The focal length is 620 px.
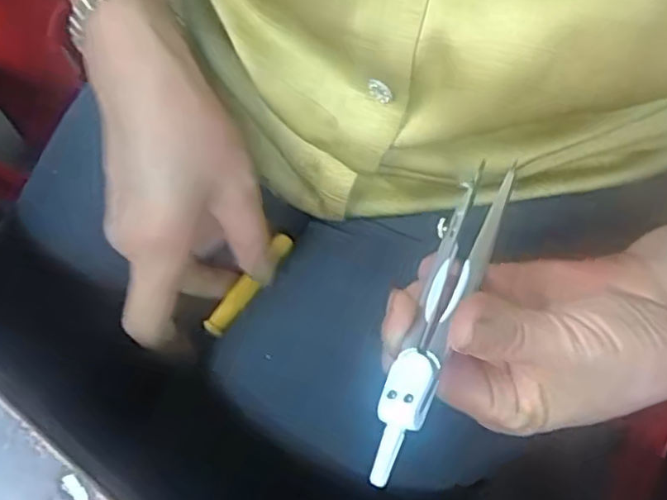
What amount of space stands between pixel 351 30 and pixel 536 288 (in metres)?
0.132

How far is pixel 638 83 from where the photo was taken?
0.722 feet

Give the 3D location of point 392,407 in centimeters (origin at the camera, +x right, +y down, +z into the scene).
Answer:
(1.9, 5.1, 20.2)

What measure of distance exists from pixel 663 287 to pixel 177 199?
0.684 feet

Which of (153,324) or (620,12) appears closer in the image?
(620,12)

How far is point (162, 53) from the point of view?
0.916 ft

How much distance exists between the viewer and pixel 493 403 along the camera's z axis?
0.785ft

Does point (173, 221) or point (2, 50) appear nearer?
point (173, 221)

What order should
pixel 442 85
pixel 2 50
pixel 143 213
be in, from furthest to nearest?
pixel 2 50
pixel 143 213
pixel 442 85

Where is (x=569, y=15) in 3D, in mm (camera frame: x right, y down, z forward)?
(81, -80, 205)

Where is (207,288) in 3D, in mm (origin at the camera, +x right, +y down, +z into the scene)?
(-70, 21, 351)

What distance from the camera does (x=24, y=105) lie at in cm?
66.5

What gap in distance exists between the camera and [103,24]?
28.5cm

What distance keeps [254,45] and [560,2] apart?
0.142 metres

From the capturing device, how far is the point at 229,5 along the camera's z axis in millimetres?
286

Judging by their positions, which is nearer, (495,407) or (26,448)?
(26,448)

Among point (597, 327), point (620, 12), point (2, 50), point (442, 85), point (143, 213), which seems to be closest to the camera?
point (620, 12)

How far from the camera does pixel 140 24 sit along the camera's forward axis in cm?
27.8

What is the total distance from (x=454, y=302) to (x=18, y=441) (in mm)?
152

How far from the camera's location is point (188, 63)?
28.5 cm

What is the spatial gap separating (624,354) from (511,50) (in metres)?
0.119

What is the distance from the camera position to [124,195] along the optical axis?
0.936 ft
